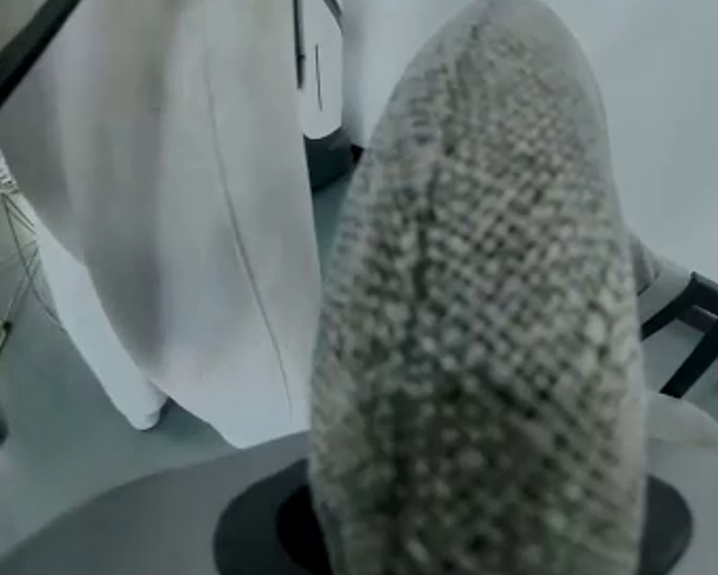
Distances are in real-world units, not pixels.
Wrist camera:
The segment joining the spot at pixel <657, 159> and the spot at pixel <375, 97> has a length of 112 cm.
The segment joining the spot at pixel <624, 137> and the spot at pixel <643, 220> has a length of 32 cm.
The segment joining the spot at pixel <666, 68> and the spot at pixel <331, 199> has a length of 128 cm.
The distance between the lens and the spot at pixel <316, 142> is 117 cm.
